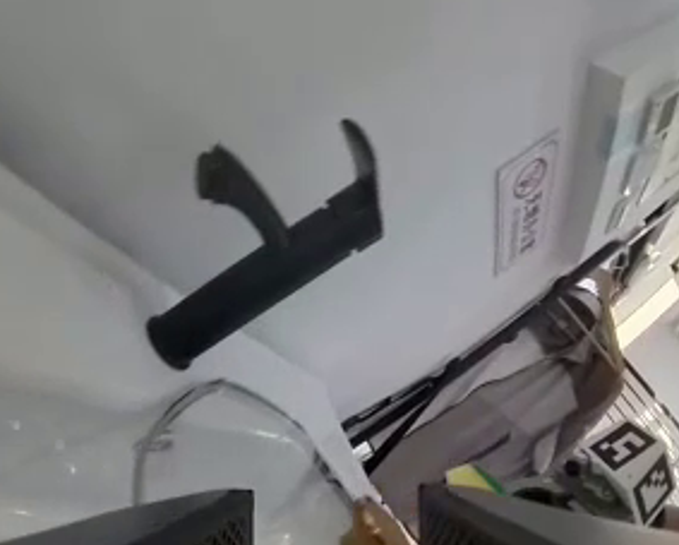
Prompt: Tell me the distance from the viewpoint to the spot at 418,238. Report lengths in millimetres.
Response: 449 mm

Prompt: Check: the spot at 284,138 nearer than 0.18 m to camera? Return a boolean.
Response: False

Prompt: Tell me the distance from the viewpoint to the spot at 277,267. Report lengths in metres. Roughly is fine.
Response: 0.23 m

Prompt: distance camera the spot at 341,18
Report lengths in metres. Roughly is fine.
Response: 0.24 m

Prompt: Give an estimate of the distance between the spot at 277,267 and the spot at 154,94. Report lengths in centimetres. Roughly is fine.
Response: 14 cm

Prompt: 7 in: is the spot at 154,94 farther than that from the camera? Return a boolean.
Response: True

